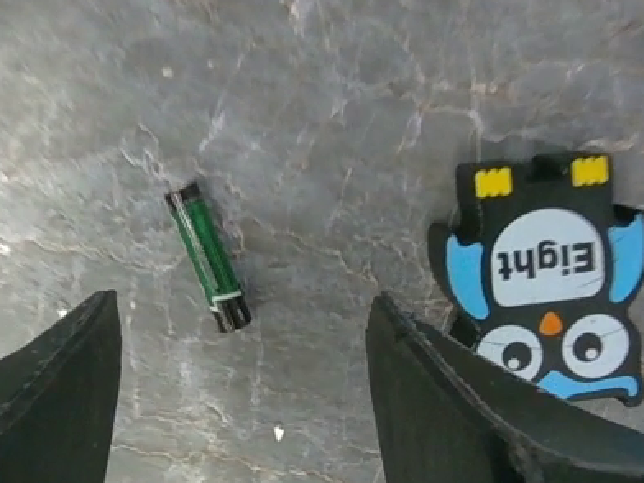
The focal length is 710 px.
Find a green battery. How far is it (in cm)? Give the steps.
Pixel: (189, 206)
Edges: (181, 190), (237, 328)
Span in pixels = √((237 − 181)² + (328 − 190)²) = 149 px
True span ≈ 4.2 cm
Distance = focal length × true span / span in pixels = 710 × 4.2 / 149 = 20.0 cm
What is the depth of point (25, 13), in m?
0.194
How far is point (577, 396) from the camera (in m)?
0.188
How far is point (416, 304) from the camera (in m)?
0.205
